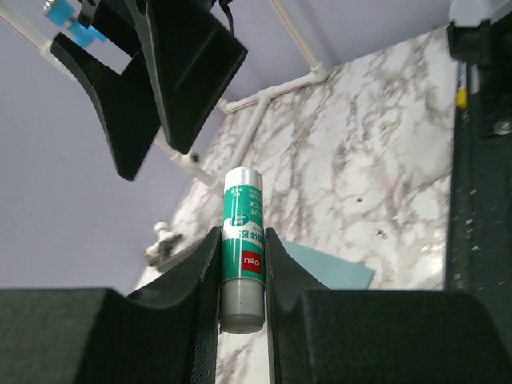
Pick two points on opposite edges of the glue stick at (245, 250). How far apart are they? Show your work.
Physical span ≈ 1.5 cm
Opposite edges: (222, 250), (263, 250)
Apparent span = 263 - 222 = 41 px
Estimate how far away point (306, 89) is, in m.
0.88
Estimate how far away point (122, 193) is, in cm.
82.3
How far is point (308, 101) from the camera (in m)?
0.84
